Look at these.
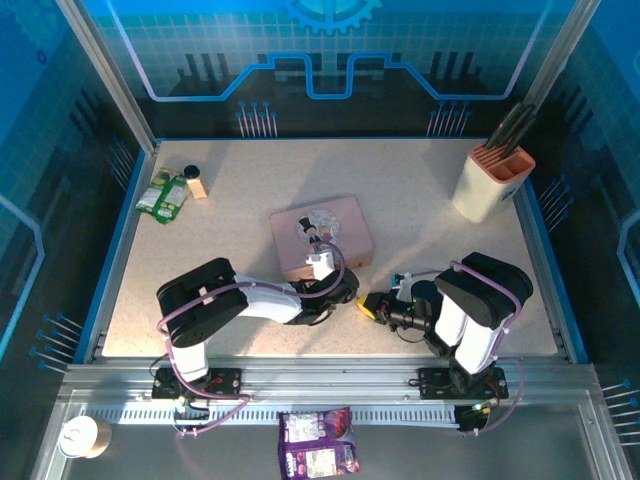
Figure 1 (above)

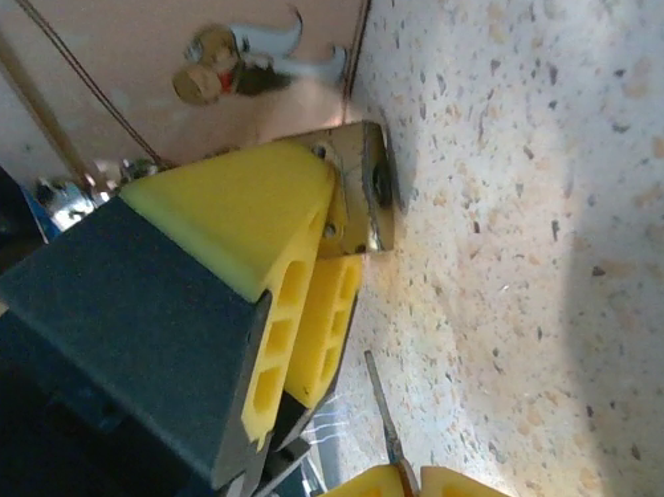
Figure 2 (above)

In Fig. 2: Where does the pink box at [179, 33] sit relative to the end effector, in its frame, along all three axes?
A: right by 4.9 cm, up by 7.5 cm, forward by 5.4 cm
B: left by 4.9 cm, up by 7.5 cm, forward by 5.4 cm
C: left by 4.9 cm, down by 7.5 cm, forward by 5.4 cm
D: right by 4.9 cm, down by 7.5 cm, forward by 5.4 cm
B
